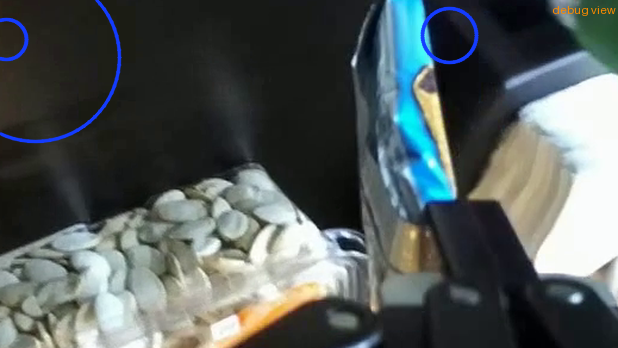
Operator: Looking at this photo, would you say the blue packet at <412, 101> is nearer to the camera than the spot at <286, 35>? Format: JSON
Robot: {"value": true}
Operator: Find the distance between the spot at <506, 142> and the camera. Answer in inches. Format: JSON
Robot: {"value_in": 16.2}
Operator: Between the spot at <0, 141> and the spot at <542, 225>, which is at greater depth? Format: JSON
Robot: {"value": "spot at <542, 225>"}
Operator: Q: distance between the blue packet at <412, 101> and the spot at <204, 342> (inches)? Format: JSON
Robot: {"value_in": 8.9}
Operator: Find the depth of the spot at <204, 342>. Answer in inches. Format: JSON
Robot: {"value_in": 15.3}
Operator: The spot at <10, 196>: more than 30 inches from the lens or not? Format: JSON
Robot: {"value": false}
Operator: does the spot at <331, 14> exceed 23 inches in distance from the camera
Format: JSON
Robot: {"value": false}
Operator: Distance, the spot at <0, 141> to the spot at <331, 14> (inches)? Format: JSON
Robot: {"value_in": 5.5}
